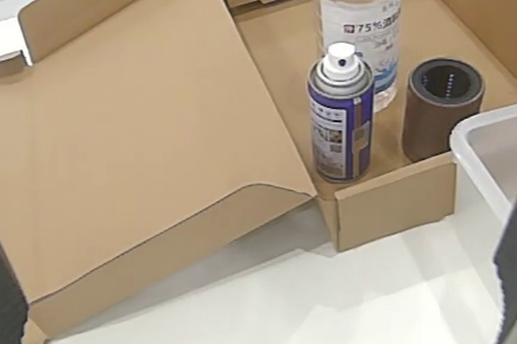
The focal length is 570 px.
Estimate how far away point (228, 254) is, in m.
0.410
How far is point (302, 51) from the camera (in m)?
0.542
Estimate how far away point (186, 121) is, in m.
0.436
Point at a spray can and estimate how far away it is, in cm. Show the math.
Location: (340, 84)
Edges: (310, 112), (373, 112)
Span in the image = 373 - 310 = 63 px
Physical span ≈ 4.2 cm
Depth = focal length * physical span / span in the image = 570 * 4.2 / 63 = 38.0 cm
